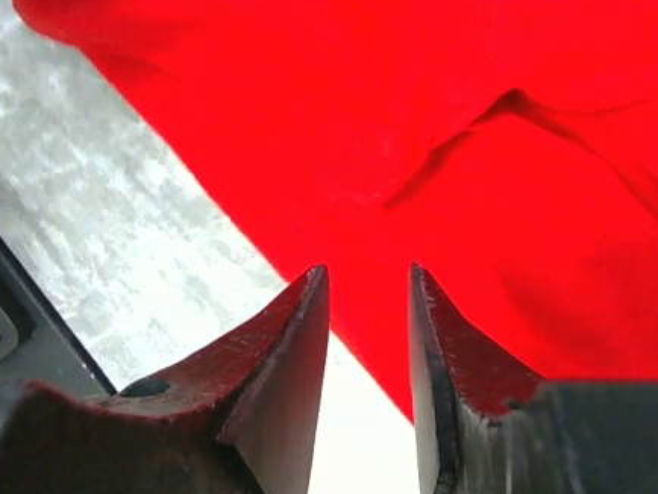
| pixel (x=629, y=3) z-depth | 15.0 cm |
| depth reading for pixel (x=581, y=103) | 16.1 cm |
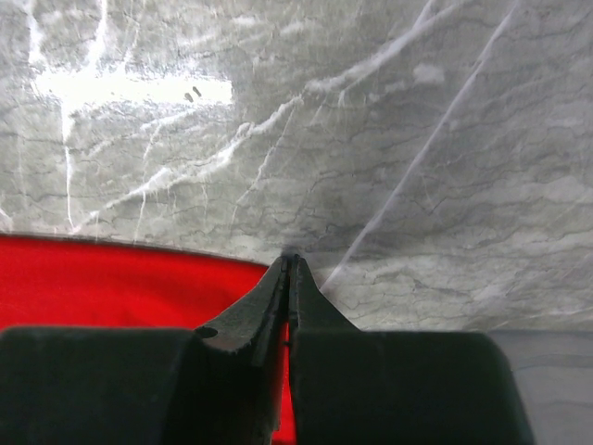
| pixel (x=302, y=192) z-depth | 12.8 cm |
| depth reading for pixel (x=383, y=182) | 12.5 cm |
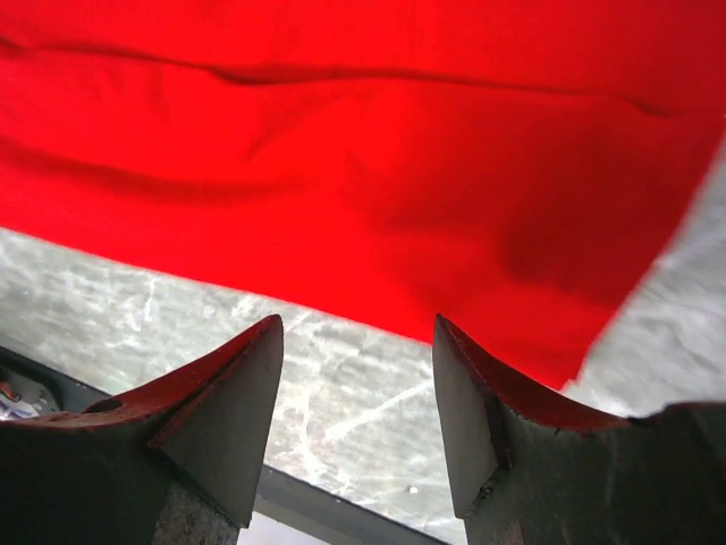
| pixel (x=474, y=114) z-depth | 14.6 cm |
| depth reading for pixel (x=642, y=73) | 12.4 cm |
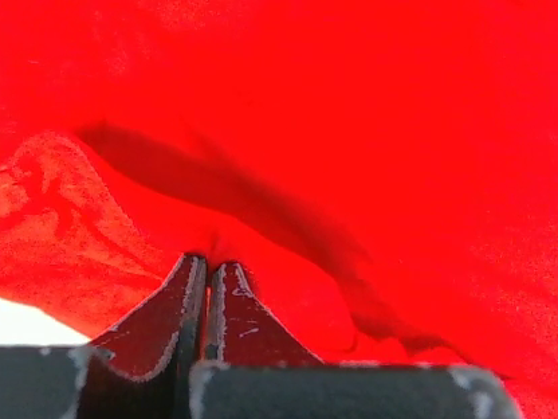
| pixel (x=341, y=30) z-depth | 25.1 cm |
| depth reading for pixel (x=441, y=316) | 30.8 cm |
